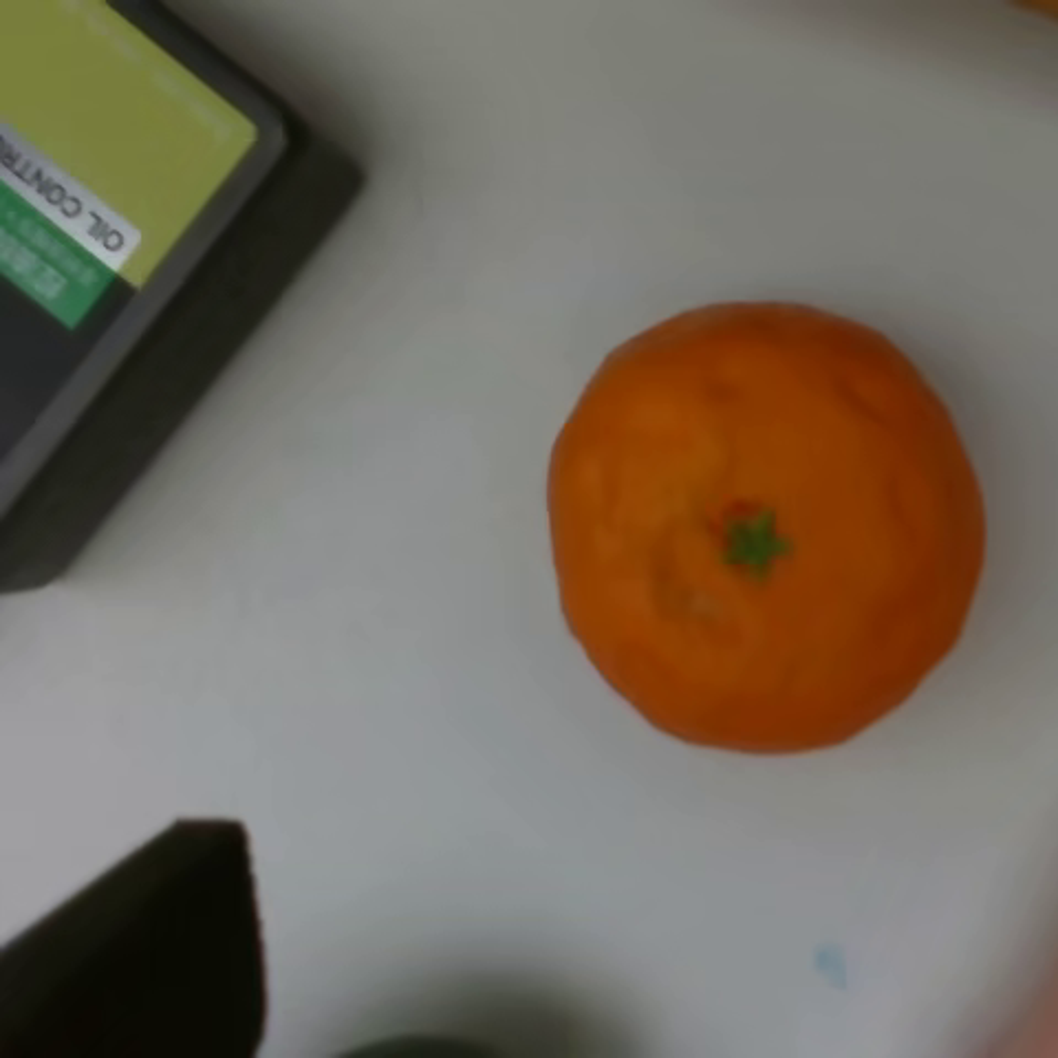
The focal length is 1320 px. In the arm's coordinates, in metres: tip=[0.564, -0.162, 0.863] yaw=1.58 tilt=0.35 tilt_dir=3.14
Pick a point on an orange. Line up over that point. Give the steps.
Orange: pixel (765, 527)
Going straight down, the gripper lands at: (730, 725)
Offset right in the image ≈ 0.005 m
Offset up in the image ≈ 0.029 m
Image right, in the arm's axes = (cos(yaw), sin(yaw)) = (cos(1.58), sin(1.58)) = (-0.009, 1.000)
Image up, in the arm's axes = (-sin(yaw), cos(yaw)) = (-1.000, -0.009)
Move = offset right × image right + offset up × image up = 0.005 × (-0.009, 1.000) + 0.029 × (-1.000, -0.009) = (-0.029, 0.005) m
New position = tip + move = (0.564, -0.162) + (-0.029, 0.005) = (0.535, -0.157) m
Distance to move = √((-0.029)² + 0.005²) = 0.029 m
Lined up to begin with (within 0.02 m)? 0.029 ≥ 0.02, so no
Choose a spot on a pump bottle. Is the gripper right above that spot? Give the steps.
Pump bottle: pixel (111, 245)
Going straight down, the gripper lands at: (730, 725)
Offset right in the image ≈ -0.097 m
Offset up in the image ≈ 0.073 m
Image right, in the arm's axes = (cos(yaw), sin(yaw)) = (cos(1.58), sin(1.58)) = (-0.009, 1.000)
Image up, in the arm's axes = (-sin(yaw), cos(yaw)) = (-1.000, -0.009)
Move = offset right × image right + offset up × image up = -0.097 × (-0.009, 1.000) + 0.073 × (-1.000, -0.009) = (-0.072, -0.098) m
New position = tip + move = (0.564, -0.162) + (-0.072, -0.098) = (0.492, -0.260) m
Distance to move = √((-0.072)² + (-0.098)²) = 0.122 m
Lined up (within 0.02 m)? 0.122 ≥ 0.02, so no
